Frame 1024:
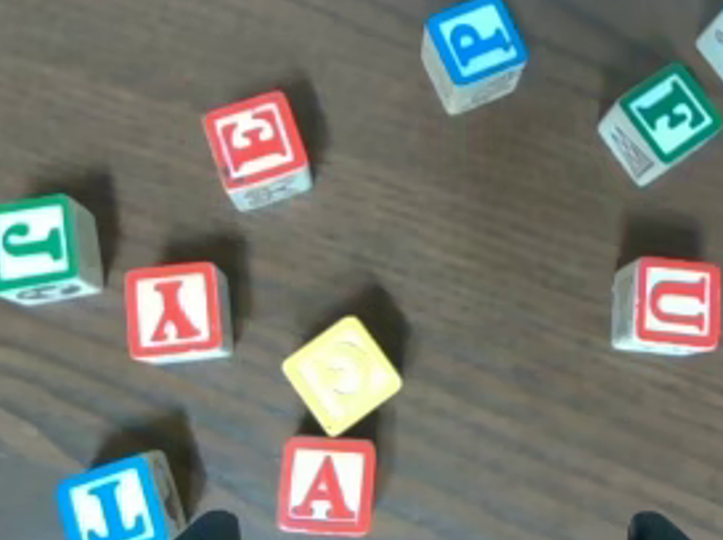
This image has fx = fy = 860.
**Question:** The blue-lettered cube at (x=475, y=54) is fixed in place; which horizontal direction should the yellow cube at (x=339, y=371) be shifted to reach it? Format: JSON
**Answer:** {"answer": "right"}

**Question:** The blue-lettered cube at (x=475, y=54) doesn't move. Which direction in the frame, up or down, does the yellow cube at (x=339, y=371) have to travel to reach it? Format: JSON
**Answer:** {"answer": "up"}

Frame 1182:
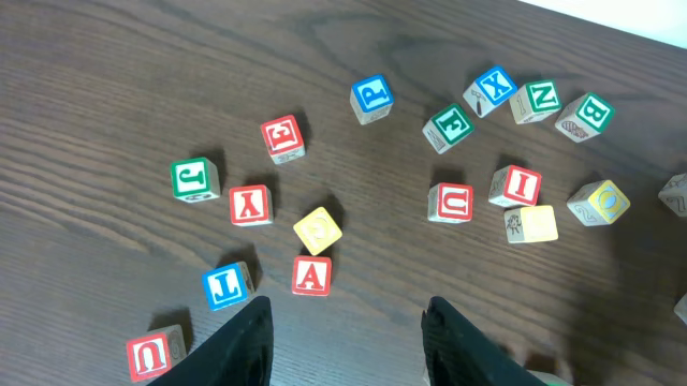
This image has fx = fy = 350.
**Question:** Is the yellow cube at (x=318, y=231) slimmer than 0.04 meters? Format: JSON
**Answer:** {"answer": true}

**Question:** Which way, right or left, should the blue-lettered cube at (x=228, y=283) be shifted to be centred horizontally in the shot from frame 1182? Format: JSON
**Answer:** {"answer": "right"}

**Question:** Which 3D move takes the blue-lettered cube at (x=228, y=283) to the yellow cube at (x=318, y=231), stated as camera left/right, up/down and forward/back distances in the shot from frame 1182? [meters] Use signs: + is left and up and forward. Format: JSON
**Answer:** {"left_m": -0.070, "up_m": 0.041, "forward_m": 0.011}

